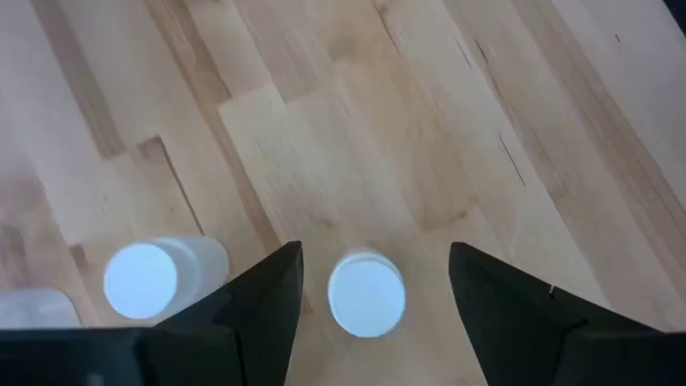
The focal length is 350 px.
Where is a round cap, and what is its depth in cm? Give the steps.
Pixel: (139, 285)
Endpoints: (140, 243), (140, 318)
Apparent span = 318 - 243 = 75 px
True span ≈ 3.5 cm
Depth = focal length * true span / apparent span = 350 * 3.5 / 75 = 16.3 cm
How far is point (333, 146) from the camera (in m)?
0.239
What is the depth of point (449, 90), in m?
0.242
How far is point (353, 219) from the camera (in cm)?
23.4
